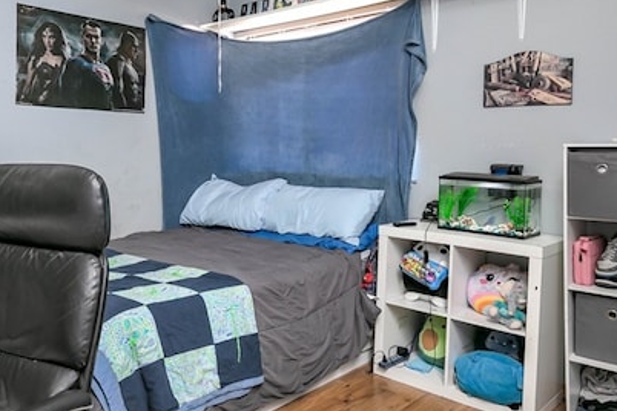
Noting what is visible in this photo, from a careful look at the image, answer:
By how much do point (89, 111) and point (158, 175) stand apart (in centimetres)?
68

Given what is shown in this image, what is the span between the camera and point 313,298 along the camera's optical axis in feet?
8.38

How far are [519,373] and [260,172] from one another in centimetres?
200

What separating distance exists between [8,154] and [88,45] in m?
0.82

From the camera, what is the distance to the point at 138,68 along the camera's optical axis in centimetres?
339

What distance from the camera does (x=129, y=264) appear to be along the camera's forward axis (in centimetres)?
247

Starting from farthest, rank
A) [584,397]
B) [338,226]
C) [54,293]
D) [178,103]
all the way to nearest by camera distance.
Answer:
[178,103] → [338,226] → [584,397] → [54,293]

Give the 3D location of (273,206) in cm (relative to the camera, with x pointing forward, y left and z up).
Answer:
(331, 22, 0)

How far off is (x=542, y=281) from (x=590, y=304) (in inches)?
7.4

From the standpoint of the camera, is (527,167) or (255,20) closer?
(527,167)

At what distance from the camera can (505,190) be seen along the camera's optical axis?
107 inches

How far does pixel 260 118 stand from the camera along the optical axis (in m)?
3.74

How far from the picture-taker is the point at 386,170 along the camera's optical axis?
3.24 metres

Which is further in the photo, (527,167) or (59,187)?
(527,167)

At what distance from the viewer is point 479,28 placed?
294 centimetres

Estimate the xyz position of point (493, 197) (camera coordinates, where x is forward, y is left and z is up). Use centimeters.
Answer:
(279, -90, 5)

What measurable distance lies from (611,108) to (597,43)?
0.31 metres

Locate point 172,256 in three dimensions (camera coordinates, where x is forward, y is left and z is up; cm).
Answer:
(267, 69, -26)

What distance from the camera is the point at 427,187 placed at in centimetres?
319

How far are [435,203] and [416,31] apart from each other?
0.98 m

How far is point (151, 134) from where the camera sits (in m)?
3.53

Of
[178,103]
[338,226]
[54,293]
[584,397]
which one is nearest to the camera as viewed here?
[54,293]

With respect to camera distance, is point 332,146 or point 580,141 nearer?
point 580,141
